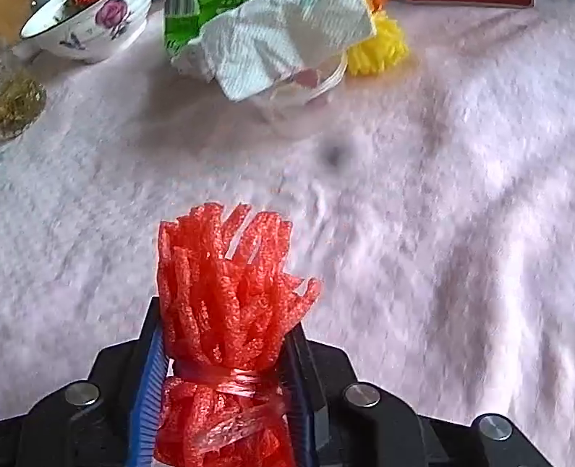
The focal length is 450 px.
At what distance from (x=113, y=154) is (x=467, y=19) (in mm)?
248

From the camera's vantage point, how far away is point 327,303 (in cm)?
17.1

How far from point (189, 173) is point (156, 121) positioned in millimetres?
67

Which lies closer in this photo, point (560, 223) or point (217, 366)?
point (217, 366)

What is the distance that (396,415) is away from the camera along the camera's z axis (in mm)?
74

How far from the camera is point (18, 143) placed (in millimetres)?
333

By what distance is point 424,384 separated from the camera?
0.14 m

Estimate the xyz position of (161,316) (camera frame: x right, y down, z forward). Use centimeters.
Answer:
(-3.1, 2.1, 10.6)

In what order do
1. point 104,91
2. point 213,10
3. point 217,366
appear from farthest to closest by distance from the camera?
point 104,91 > point 213,10 > point 217,366

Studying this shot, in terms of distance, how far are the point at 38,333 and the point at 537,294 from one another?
22.9 centimetres

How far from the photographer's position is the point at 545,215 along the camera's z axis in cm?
15.8

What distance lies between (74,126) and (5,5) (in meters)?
2.06

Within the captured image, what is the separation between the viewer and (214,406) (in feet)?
0.32

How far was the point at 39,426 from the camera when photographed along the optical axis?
0.06 meters

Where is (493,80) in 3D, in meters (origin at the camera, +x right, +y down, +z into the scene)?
(0.109, -0.076, 0.204)

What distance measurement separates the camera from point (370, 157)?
0.670 ft

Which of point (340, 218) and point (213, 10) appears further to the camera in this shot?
point (213, 10)
